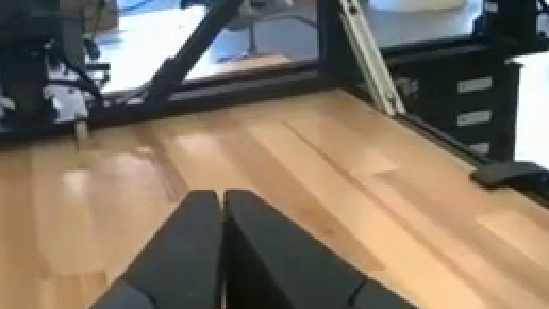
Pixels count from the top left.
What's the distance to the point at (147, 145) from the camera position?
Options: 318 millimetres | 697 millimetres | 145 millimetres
697 millimetres
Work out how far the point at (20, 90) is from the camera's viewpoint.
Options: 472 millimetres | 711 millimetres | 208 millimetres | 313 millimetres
711 millimetres
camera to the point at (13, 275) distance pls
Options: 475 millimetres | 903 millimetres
475 millimetres
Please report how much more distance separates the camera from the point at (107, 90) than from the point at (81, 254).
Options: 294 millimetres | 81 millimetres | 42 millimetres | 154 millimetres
294 millimetres
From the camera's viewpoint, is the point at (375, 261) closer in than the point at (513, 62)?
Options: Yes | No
Yes
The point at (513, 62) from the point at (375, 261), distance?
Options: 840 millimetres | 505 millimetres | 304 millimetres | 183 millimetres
505 millimetres
